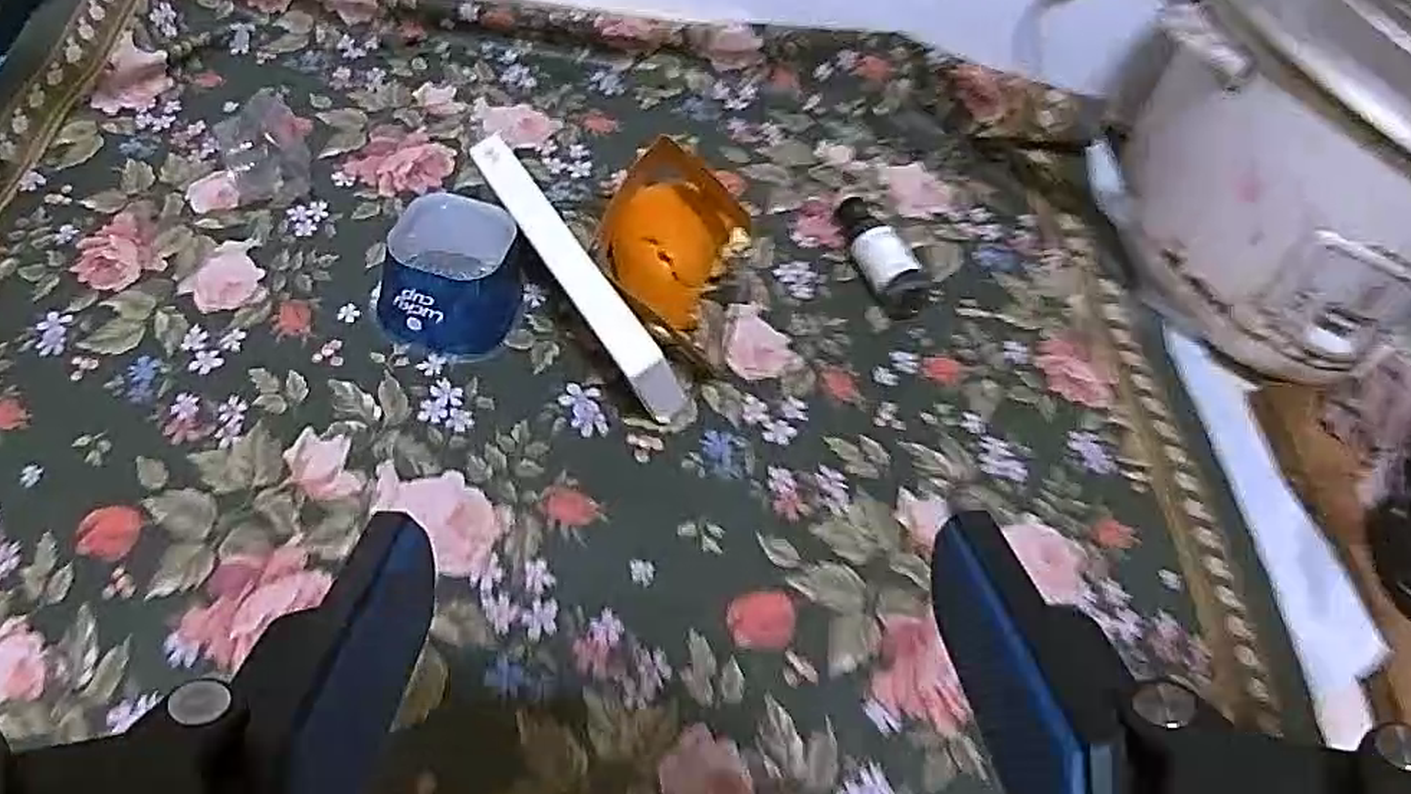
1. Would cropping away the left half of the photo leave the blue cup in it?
no
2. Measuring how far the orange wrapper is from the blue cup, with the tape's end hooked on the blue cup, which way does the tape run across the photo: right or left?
right
